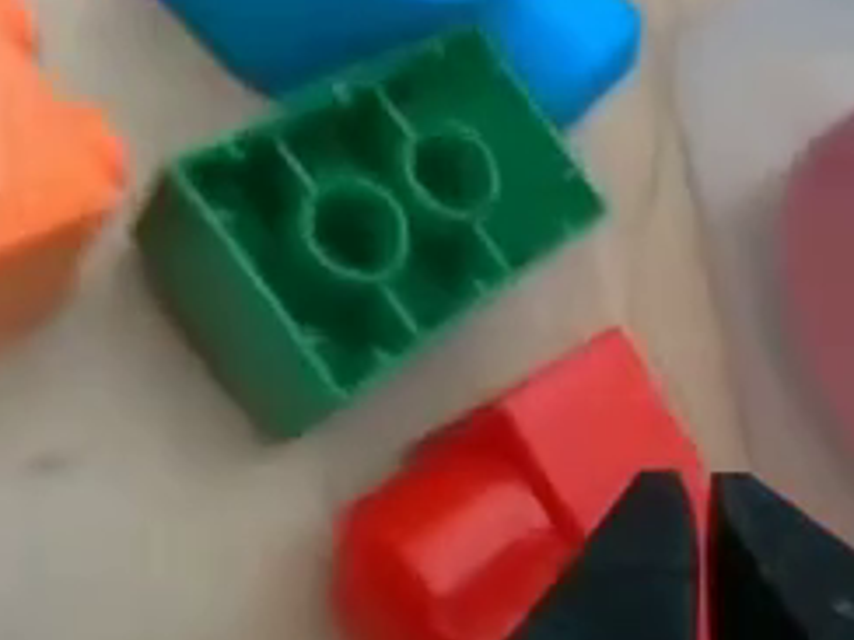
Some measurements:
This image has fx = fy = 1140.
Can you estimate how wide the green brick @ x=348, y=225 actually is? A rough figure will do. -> 3 cm
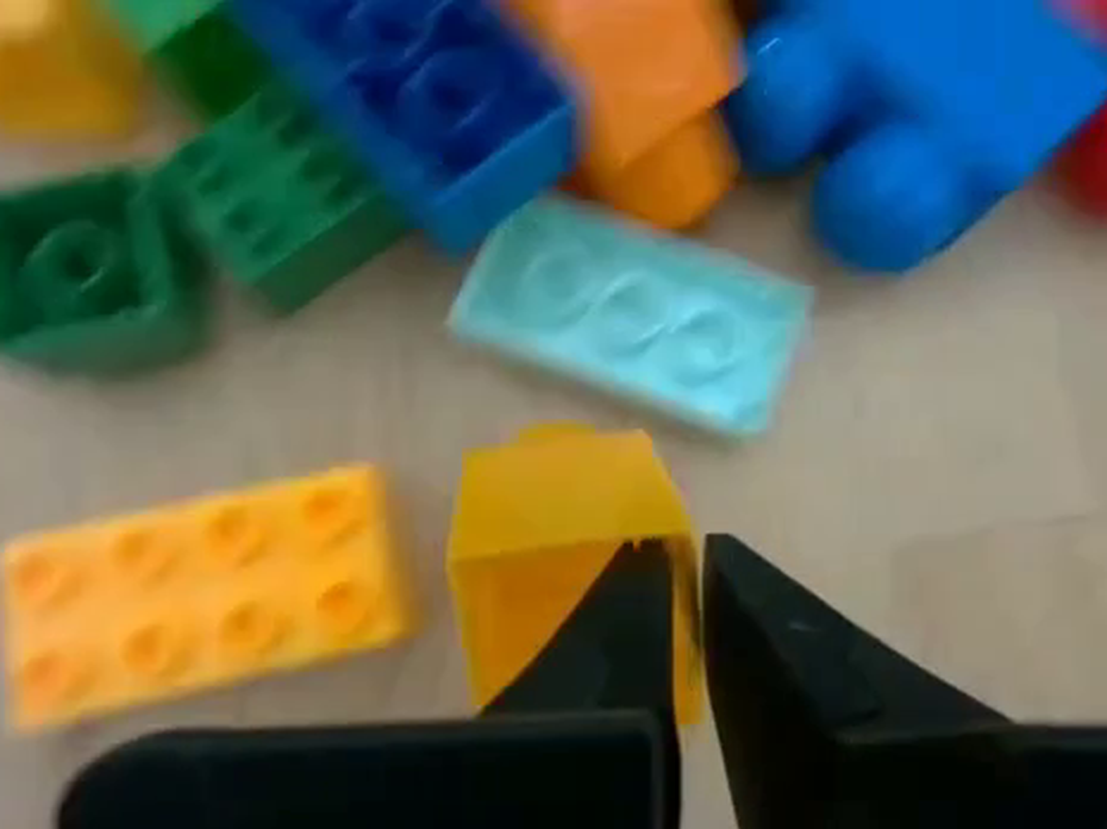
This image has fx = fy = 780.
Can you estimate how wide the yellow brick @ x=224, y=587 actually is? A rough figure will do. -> 3 cm
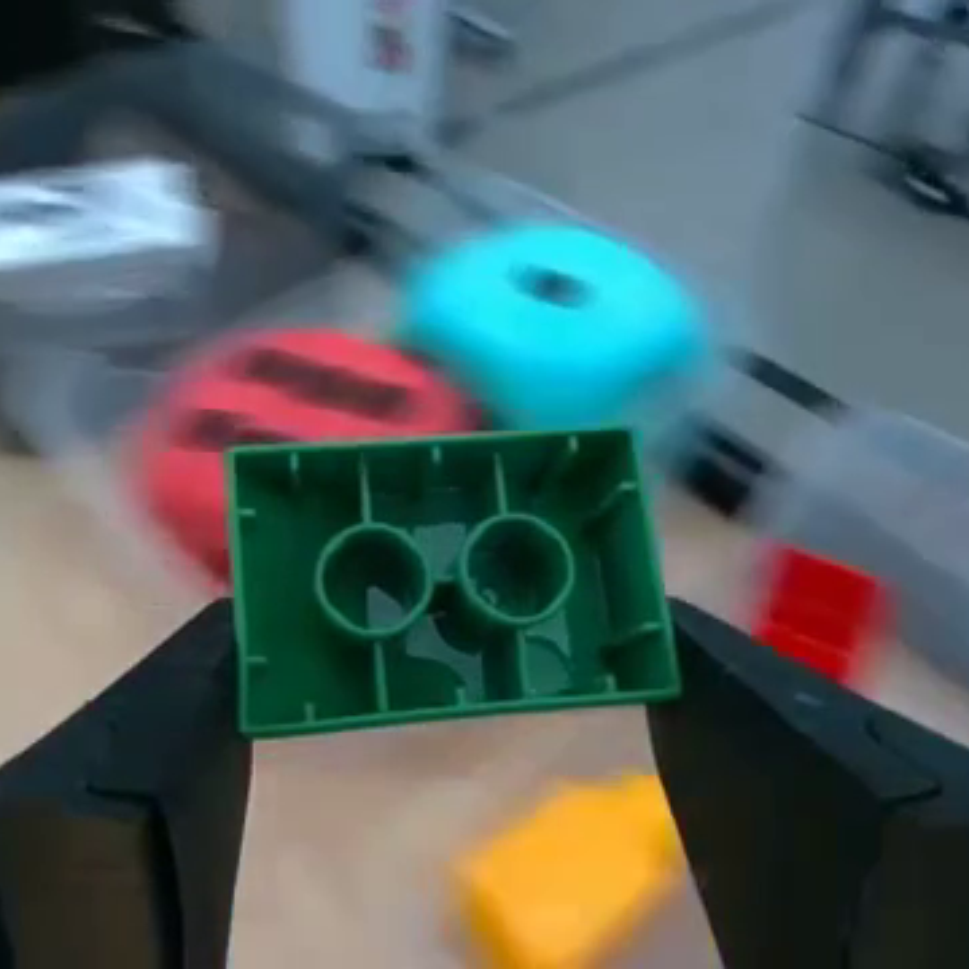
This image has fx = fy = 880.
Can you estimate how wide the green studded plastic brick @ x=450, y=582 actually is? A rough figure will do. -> 3 cm
